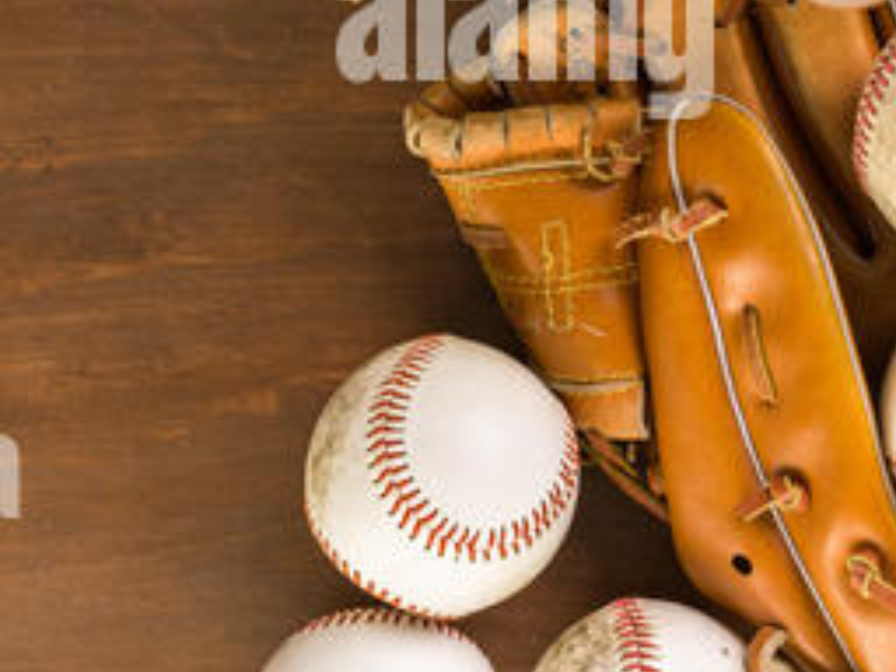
Q1. Am I right that the white baseball located at (x=442, y=477) is wider than 20 centimeters?
(A) Yes
(B) No
A1. B

